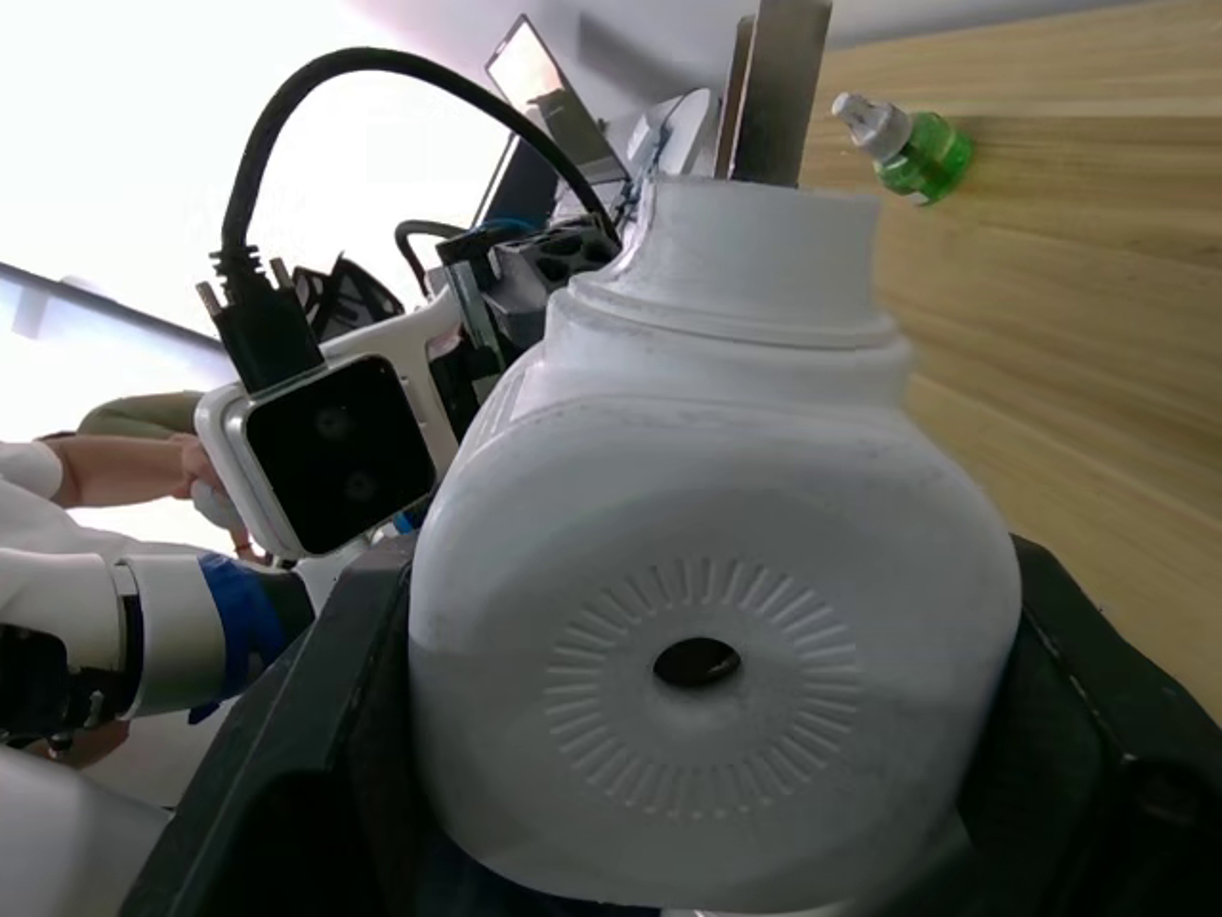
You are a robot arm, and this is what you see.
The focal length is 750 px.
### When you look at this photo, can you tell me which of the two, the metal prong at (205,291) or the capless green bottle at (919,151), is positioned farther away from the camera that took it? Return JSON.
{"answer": "capless green bottle"}

